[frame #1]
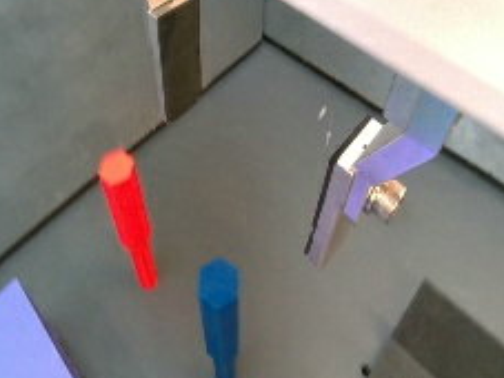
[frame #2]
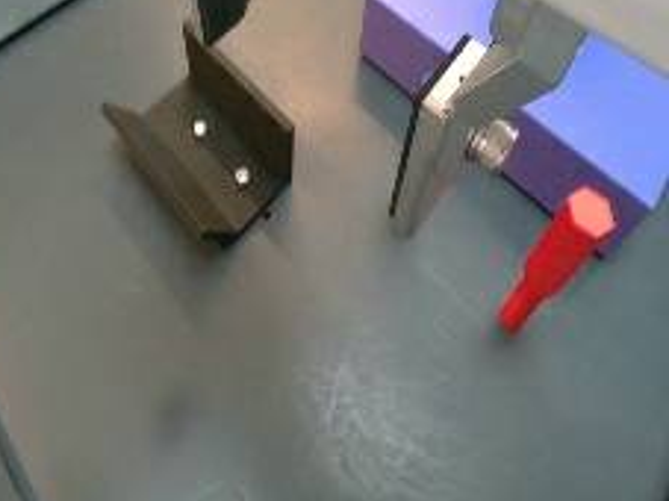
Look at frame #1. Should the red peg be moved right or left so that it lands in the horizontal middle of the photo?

right

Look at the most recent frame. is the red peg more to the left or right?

right

